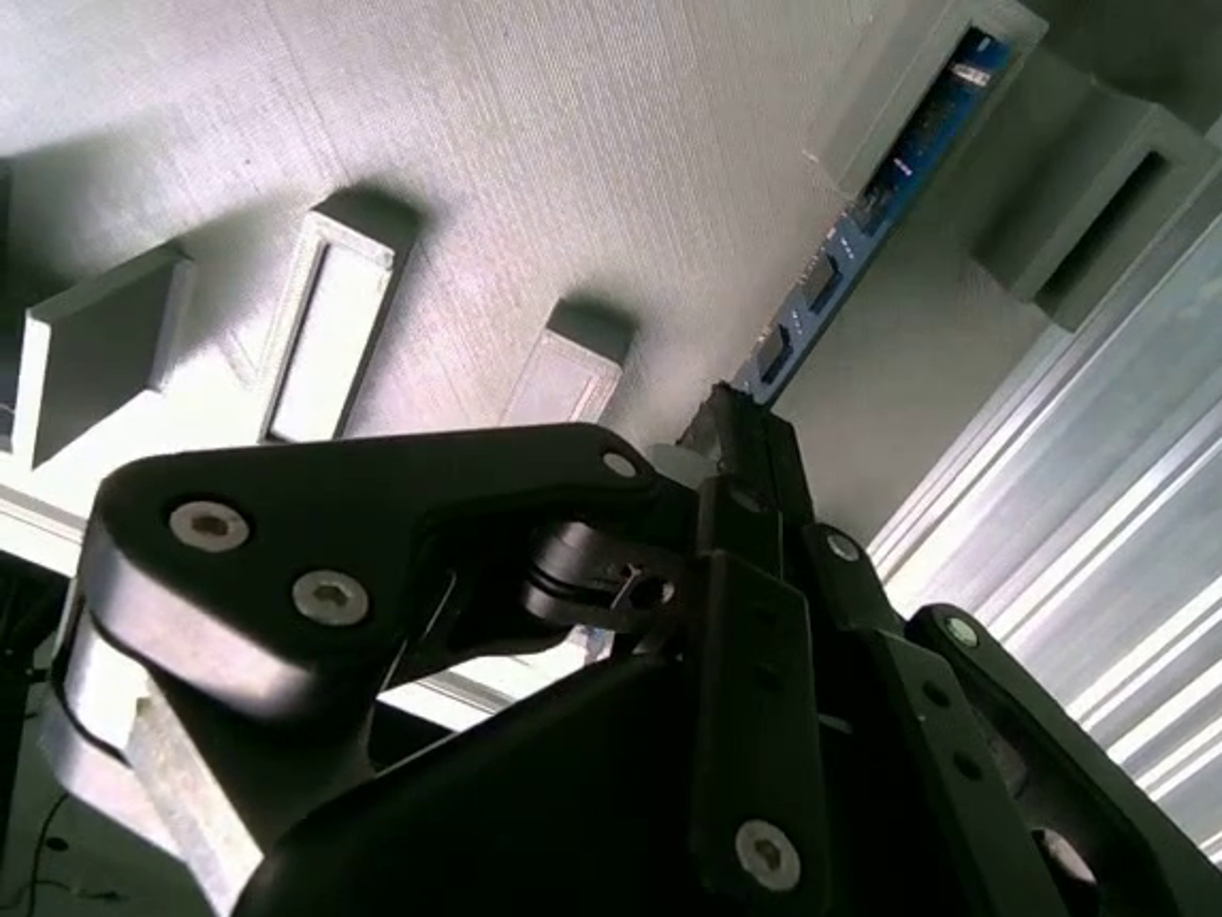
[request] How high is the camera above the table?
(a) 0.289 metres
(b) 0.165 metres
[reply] b
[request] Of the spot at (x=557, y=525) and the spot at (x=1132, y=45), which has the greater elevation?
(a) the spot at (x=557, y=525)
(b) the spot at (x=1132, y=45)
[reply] a
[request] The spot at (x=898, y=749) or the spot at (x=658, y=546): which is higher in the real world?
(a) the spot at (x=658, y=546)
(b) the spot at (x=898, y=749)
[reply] b
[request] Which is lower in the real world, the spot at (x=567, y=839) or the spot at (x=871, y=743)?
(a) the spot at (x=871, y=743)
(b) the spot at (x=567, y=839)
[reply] a
